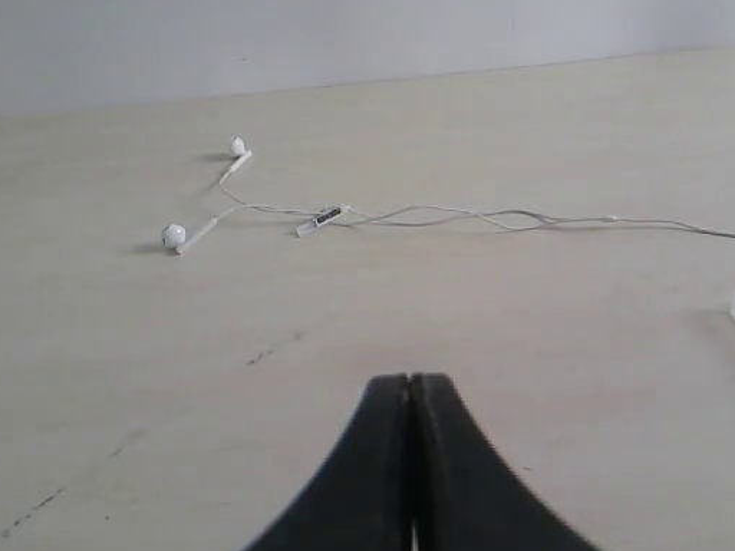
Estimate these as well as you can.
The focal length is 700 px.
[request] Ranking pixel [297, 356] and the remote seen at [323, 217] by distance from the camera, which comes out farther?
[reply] I'd go with the remote seen at [323, 217].
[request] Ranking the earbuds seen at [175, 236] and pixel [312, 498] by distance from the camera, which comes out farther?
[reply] I'd go with the earbuds seen at [175, 236].
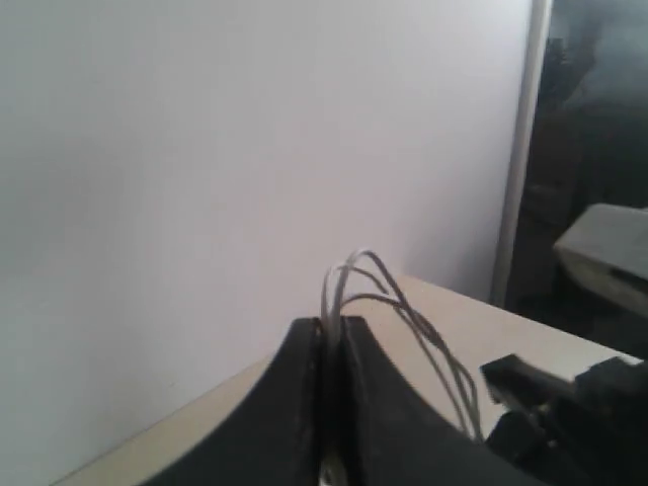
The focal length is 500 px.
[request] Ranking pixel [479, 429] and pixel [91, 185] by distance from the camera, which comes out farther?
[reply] I'd go with pixel [479, 429].
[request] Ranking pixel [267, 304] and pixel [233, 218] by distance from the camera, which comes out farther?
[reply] I'd go with pixel [267, 304].
